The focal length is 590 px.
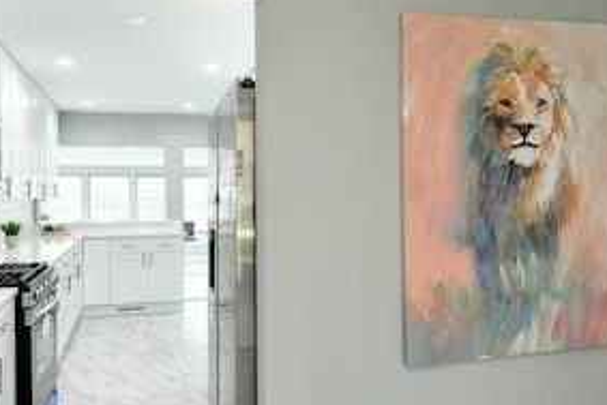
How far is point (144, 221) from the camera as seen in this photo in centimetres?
774

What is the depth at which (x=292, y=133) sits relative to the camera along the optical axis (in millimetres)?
2054

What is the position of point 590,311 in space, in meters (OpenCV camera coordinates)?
(1.13, 0.44, 2.35)

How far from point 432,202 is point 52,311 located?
8.39 ft

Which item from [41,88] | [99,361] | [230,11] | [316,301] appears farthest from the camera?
[41,88]

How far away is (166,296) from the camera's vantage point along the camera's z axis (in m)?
7.17

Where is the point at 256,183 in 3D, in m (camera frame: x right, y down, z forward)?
(-0.17, -0.06, 2.08)

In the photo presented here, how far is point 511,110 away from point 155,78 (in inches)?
173

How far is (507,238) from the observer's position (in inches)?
88.3

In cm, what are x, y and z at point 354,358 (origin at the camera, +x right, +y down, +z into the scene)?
(18, 56, 210)

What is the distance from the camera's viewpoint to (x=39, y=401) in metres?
3.22

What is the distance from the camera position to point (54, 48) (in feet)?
15.7

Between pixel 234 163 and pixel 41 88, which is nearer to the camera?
pixel 234 163

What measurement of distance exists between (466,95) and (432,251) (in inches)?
23.0

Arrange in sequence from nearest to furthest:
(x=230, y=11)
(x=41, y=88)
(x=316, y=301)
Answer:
1. (x=316, y=301)
2. (x=230, y=11)
3. (x=41, y=88)

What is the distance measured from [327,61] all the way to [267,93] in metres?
0.24

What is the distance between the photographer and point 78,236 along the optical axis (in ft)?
22.9

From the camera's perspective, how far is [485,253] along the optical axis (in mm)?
2218

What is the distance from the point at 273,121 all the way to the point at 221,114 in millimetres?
652

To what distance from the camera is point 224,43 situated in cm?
469

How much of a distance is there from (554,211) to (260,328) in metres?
1.21

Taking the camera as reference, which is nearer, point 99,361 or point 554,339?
point 554,339
